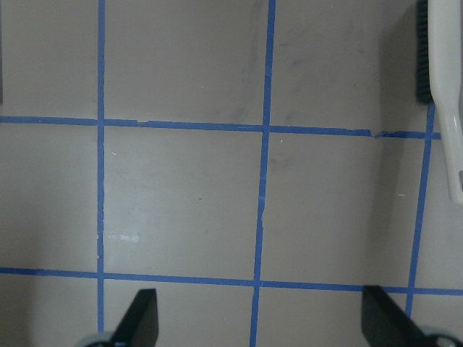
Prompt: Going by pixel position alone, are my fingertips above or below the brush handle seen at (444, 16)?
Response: below

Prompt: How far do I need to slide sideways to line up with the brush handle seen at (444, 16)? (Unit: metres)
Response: 0.253 m right

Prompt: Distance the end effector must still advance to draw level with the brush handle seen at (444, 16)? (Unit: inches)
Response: 10.9 in

